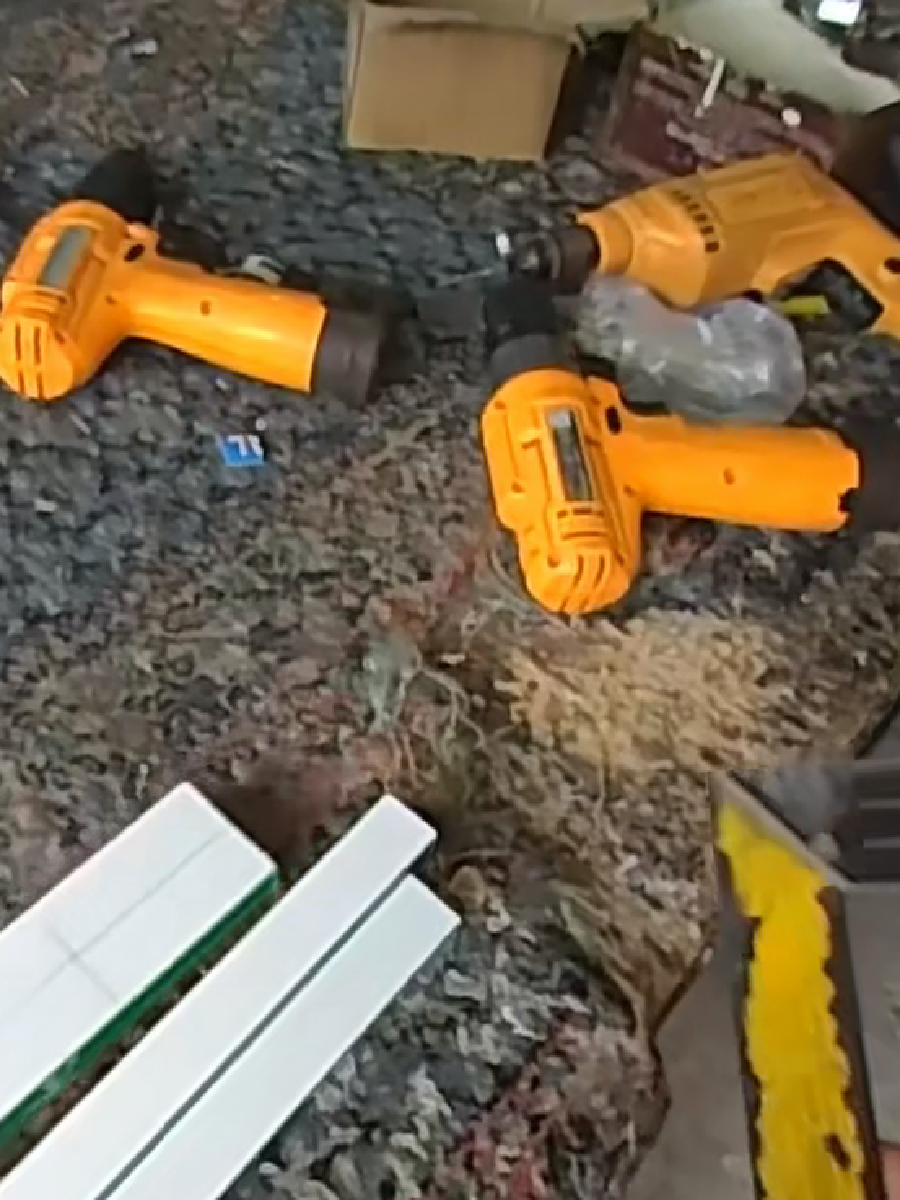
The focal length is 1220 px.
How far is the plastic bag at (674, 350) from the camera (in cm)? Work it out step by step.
Edge pixels: (574, 334), (806, 372)
Physical size ≈ 12.6 cm
Size in the image = √((806 - 574)² + (372 - 334)²) = 235 px
Distance from the camera = focal length · physical size / size in the image = 1220 · 12.6 / 235 = 65.4 cm
